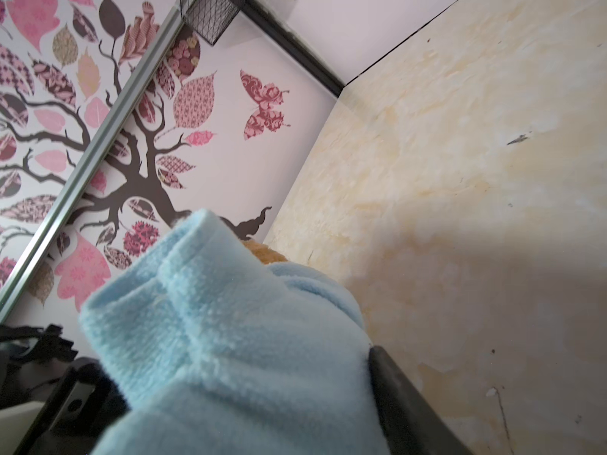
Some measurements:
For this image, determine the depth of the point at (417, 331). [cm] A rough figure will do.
21 centimeters

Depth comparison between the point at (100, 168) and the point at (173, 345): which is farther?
the point at (100, 168)

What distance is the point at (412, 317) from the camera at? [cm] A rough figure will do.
22 centimeters

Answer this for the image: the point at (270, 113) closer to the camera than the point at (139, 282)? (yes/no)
no

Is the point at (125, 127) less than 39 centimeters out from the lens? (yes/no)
no

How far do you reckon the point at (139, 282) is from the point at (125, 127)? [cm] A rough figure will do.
70 centimeters

